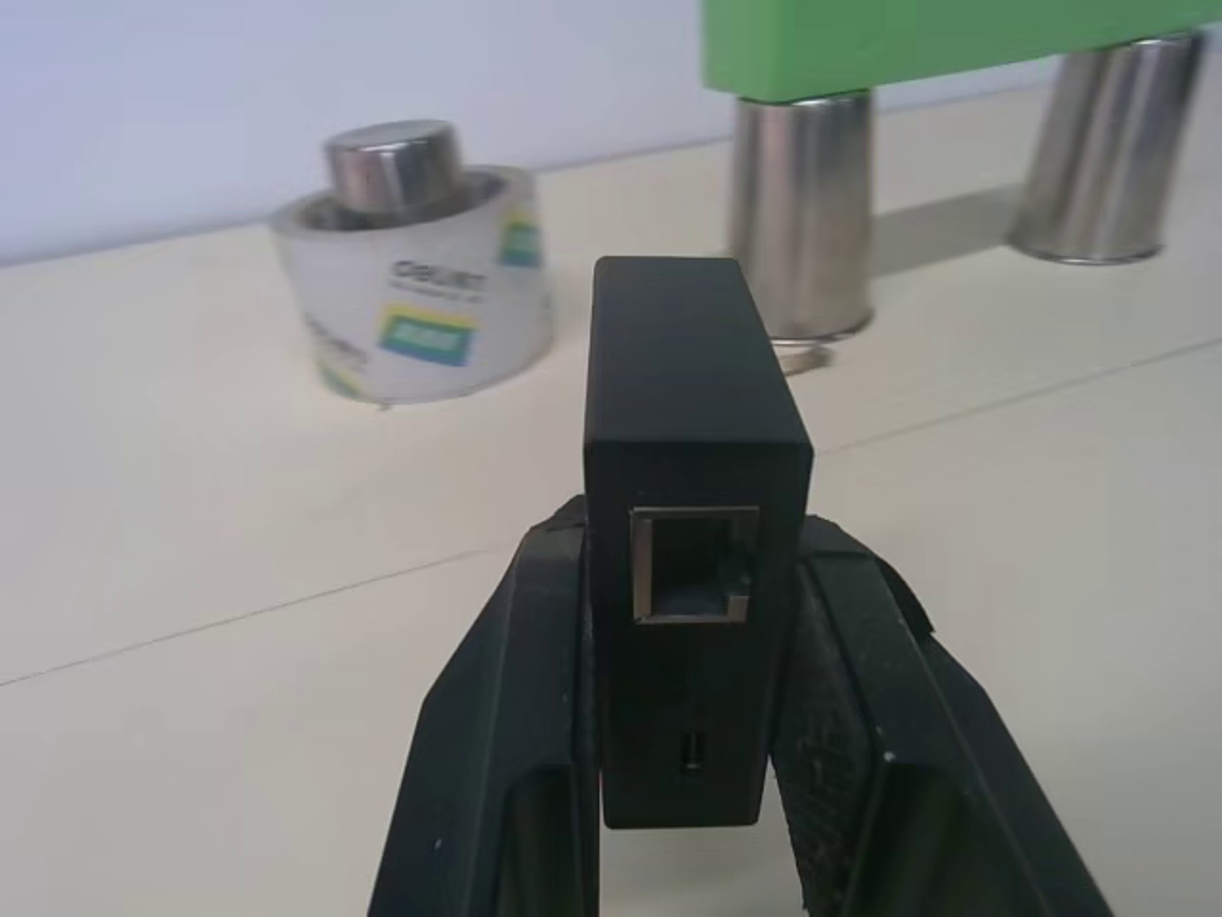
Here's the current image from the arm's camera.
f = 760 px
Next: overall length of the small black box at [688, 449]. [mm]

72 mm

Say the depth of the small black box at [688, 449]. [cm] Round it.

7 cm

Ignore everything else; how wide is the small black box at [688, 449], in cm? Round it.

2 cm

